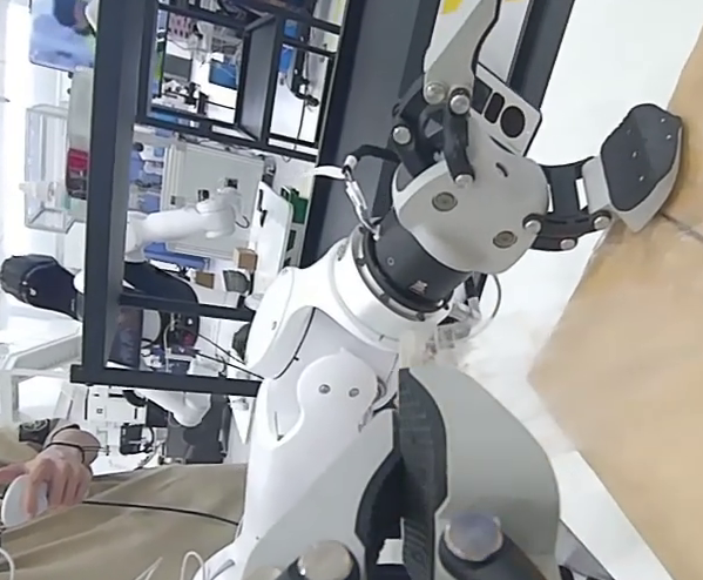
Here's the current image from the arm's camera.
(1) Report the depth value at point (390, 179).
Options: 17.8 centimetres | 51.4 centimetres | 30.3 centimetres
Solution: 30.3 centimetres
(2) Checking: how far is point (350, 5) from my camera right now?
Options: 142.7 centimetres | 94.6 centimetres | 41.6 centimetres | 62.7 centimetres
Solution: 94.6 centimetres
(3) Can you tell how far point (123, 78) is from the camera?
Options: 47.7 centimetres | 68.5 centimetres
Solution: 68.5 centimetres
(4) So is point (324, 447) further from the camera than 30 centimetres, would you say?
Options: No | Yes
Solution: Yes
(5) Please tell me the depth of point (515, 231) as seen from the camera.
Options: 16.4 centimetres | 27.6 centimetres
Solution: 27.6 centimetres
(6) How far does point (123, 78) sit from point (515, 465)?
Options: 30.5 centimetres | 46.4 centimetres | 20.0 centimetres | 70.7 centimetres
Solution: 70.7 centimetres
